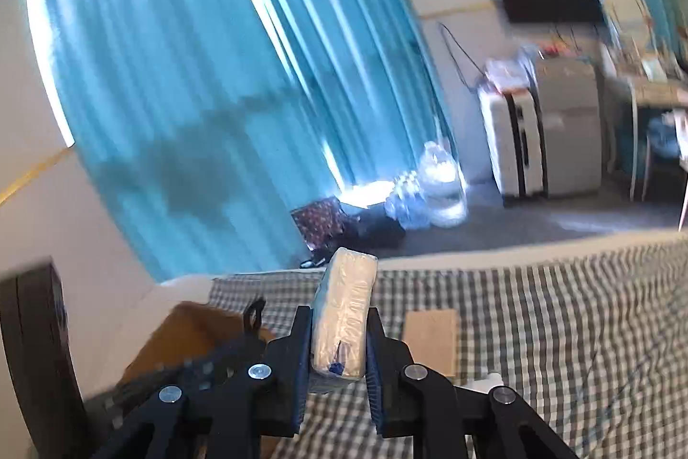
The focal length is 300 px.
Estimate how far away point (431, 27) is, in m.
1.359
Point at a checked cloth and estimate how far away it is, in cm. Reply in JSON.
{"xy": [576, 325], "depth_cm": 26.8}
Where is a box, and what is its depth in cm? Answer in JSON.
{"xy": [184, 334], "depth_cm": 44.3}
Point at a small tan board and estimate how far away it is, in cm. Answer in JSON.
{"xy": [430, 339], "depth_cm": 35.3}
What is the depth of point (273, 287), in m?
0.580
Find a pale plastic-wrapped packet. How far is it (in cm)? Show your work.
Position in the image: (344, 311)
Opposite edges: (312, 318), (366, 324)
Size in the image = √((366 − 312)² + (324 − 318)²) = 54 px
Actual size ≈ 2.1 cm
Distance from the camera = focal length × actual size / size in the image = 300 × 2.1 / 54 = 11.7 cm
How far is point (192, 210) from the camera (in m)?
1.048
